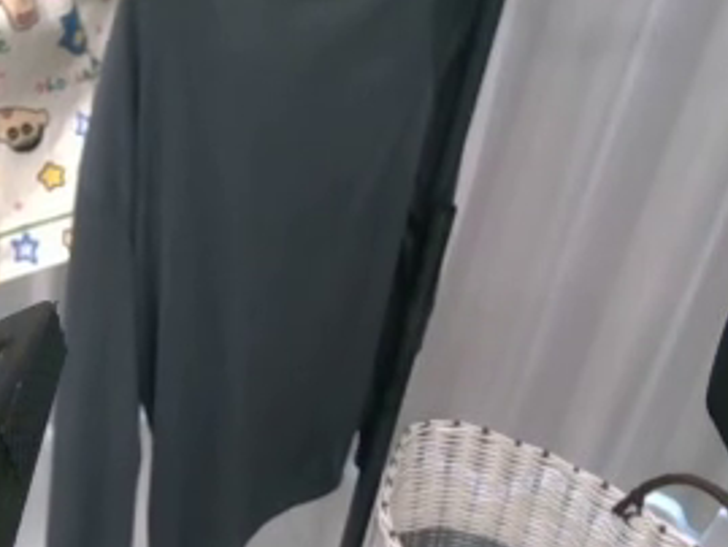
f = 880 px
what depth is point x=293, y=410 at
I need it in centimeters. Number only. 88.1
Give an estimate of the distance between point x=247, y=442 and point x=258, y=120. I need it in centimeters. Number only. 33.4
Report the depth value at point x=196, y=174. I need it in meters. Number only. 0.647
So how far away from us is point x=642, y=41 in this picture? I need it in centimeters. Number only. 129.0
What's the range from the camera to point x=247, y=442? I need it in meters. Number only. 0.846
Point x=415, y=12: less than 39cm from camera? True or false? false
